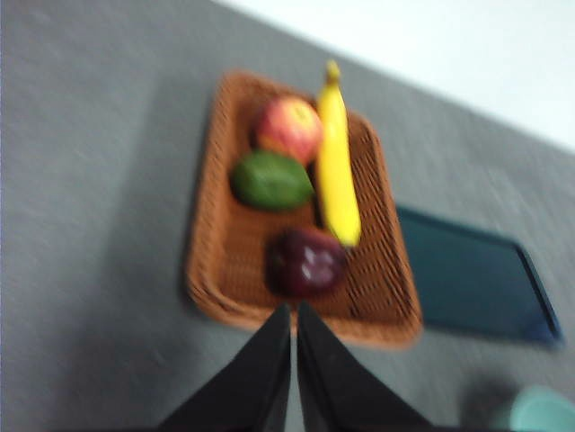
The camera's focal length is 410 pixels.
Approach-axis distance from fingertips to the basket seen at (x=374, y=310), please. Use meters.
0.208 m
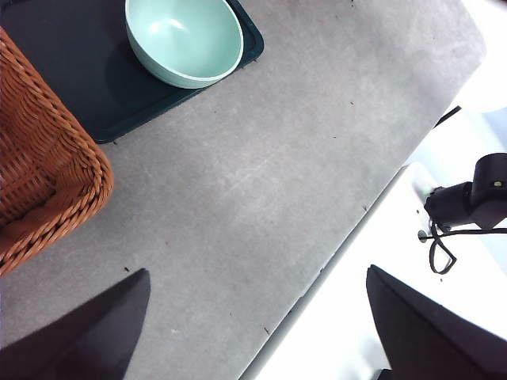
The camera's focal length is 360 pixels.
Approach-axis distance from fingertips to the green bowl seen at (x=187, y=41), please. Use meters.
0.345 m
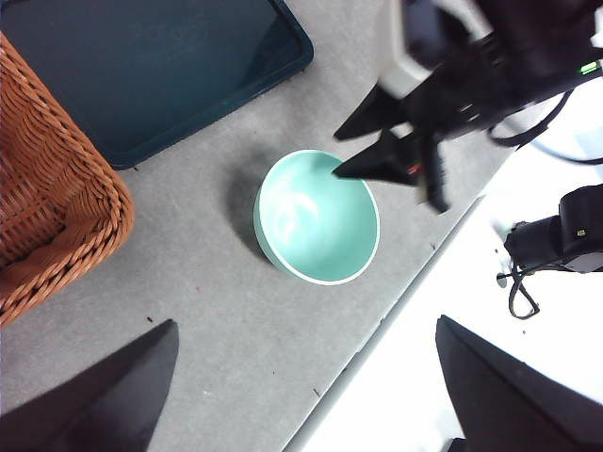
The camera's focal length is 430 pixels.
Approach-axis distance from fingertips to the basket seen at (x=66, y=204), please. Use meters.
0.183 m
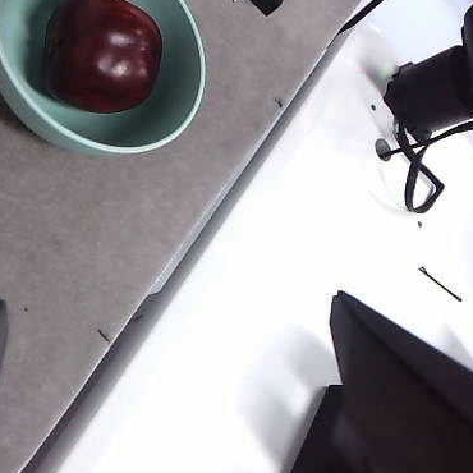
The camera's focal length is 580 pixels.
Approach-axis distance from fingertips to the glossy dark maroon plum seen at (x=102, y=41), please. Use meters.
0.187 m
